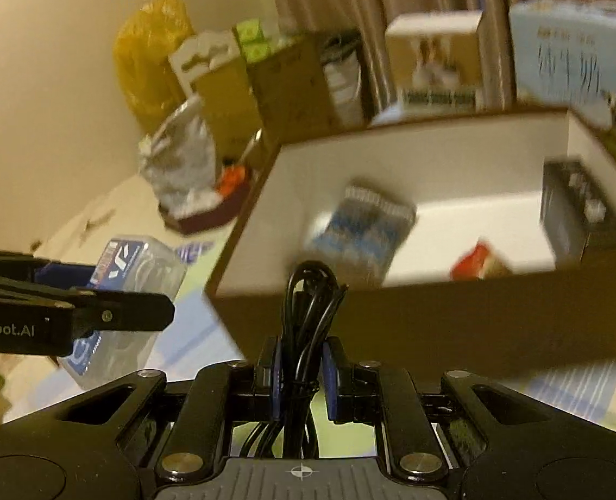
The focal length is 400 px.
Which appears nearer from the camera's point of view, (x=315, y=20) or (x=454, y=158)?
(x=454, y=158)

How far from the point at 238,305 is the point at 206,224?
875 mm

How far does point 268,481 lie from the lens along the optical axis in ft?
0.177

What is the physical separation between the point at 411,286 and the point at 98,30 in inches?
65.53

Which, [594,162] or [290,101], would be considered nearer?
[594,162]

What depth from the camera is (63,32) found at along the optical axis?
1203 millimetres

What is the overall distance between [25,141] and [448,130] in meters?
1.540

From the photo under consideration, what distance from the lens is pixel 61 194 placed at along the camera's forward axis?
4.736 ft

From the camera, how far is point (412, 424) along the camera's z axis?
6.9 centimetres

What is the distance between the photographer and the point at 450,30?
17.76 inches

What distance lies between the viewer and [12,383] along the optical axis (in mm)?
743

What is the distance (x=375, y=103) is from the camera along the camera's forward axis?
167.8 cm

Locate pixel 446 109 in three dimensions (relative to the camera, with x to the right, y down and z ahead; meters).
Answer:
(0.198, -0.200, 0.532)

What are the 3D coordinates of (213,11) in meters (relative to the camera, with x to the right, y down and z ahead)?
(-0.437, -1.115, 1.626)

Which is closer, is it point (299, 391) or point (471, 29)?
point (299, 391)

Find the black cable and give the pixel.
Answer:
[307,307]

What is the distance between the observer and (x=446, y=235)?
427 millimetres

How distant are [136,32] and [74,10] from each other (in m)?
0.299
